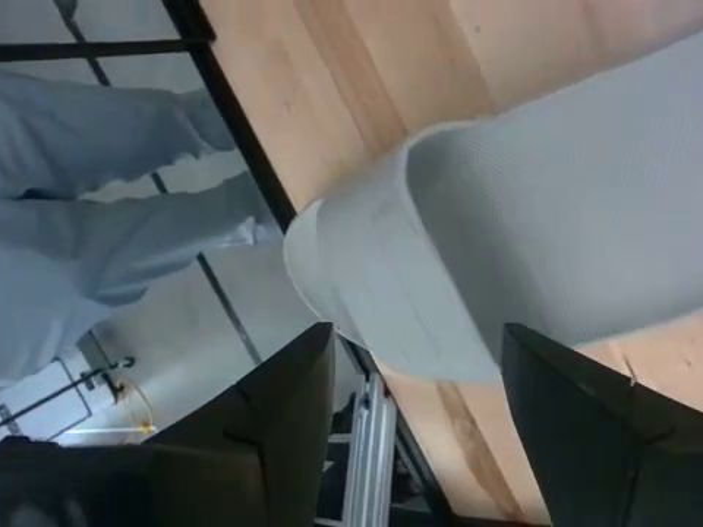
Operator: Tell me the depth offset from the spot at pixel (176, 428) to the spot at pixel (186, 340). (in mm) Digits only.
Robot: 2351
Operator: Tell me the depth offset from the spot at pixel (377, 297) to the spot at pixel (122, 214). (in mm) Digits only.
Robot: 538
Operator: Tell me the depth offset from the spot at pixel (311, 220) to the spot at pixel (84, 218). (in mm) Digits only.
Robot: 442
